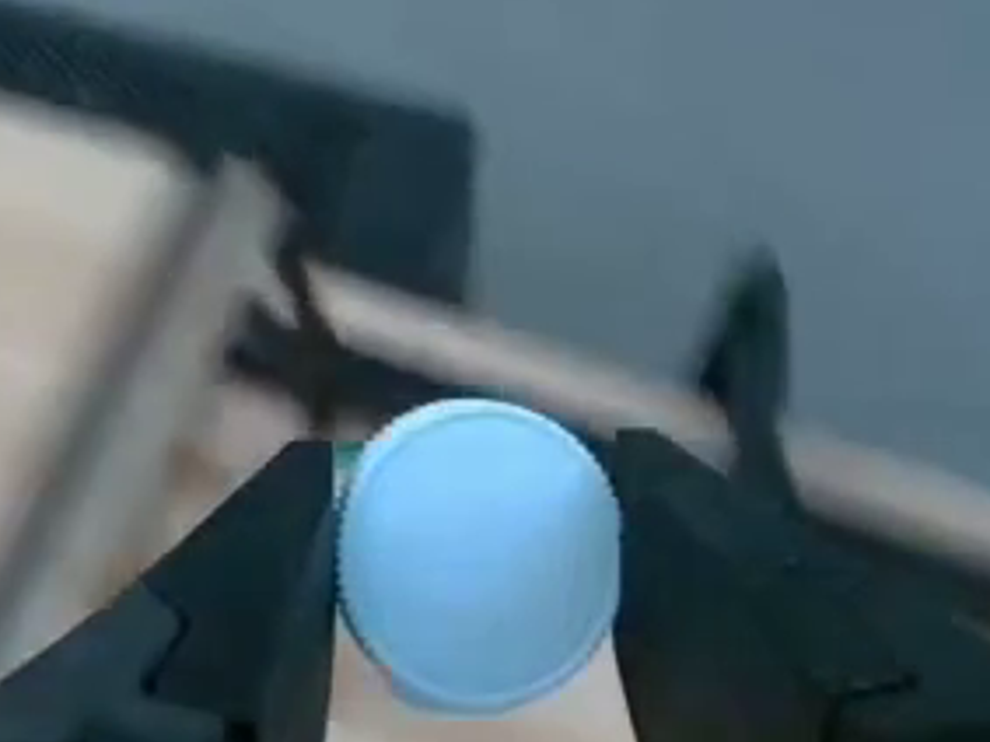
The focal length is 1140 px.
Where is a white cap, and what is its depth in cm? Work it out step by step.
Location: (481, 533)
Opposite edges: (477, 400), (477, 715)
Apparent span = 715 − 400 = 315 px
Real span ≈ 2.6 cm
Depth = focal length × real span ÷ apparent span = 1140 × 2.6 ÷ 315 = 9.4 cm
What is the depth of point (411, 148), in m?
0.738
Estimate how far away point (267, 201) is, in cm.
26.2
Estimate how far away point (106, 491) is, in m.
0.231
